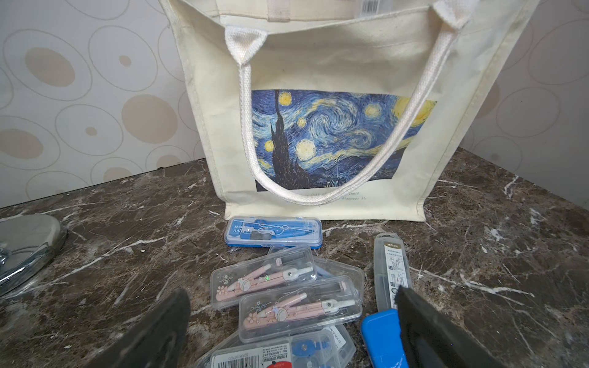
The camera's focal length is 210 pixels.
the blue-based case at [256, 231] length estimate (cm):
15.7
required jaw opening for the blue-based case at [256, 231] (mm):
46
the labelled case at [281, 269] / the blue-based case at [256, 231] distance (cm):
8.6
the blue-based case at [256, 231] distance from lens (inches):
13.2
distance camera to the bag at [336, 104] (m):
0.260
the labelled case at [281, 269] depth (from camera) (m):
0.269
